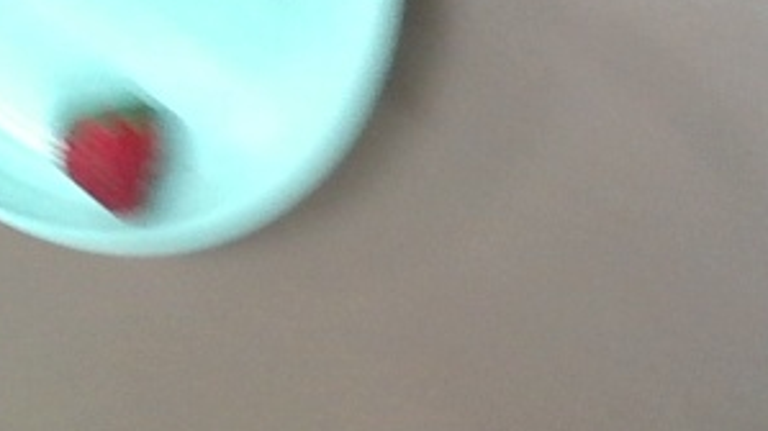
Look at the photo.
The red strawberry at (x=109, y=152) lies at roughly 29.9 cm from the camera.
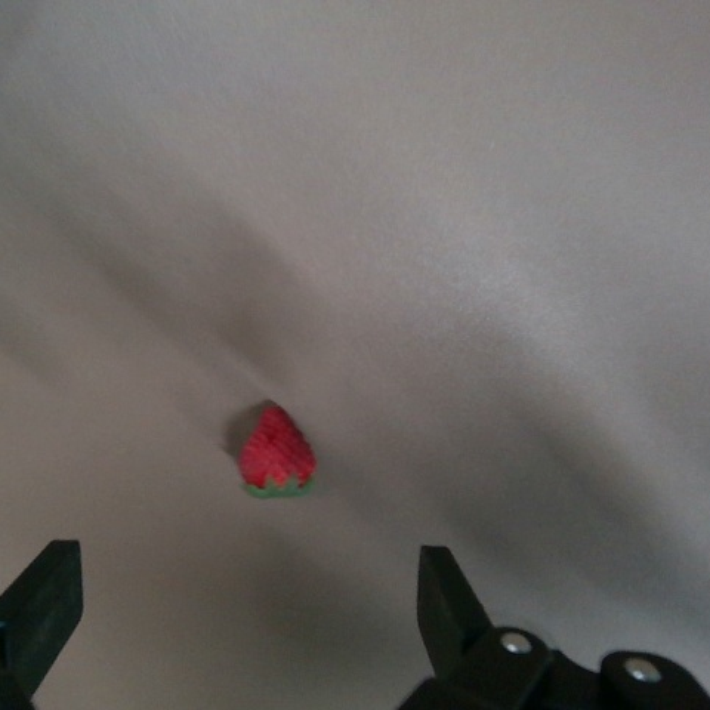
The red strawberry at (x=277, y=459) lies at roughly 22.6 cm from the camera.
